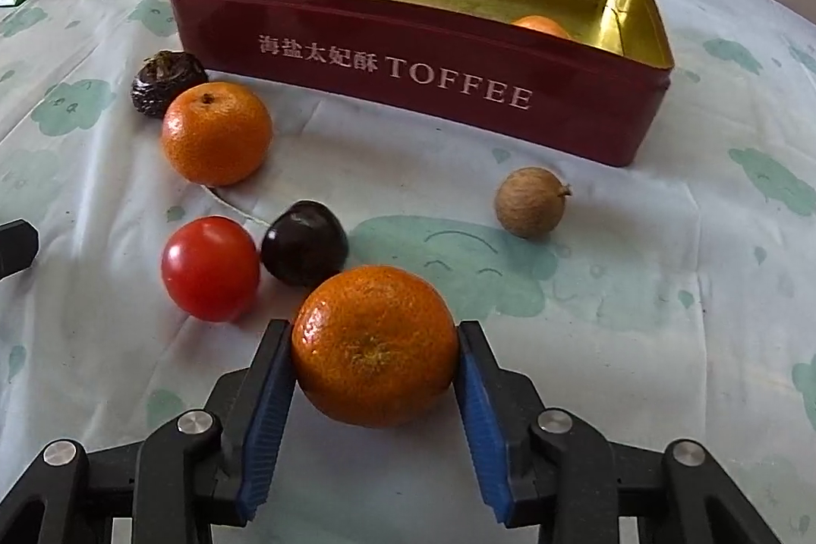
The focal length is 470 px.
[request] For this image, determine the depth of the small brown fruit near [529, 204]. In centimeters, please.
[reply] 14.7 cm
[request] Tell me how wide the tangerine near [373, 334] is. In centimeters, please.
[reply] 3.9 cm
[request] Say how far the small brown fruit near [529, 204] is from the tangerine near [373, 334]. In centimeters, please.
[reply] 7.5 cm
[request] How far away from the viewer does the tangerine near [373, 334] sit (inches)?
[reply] 4.0 in
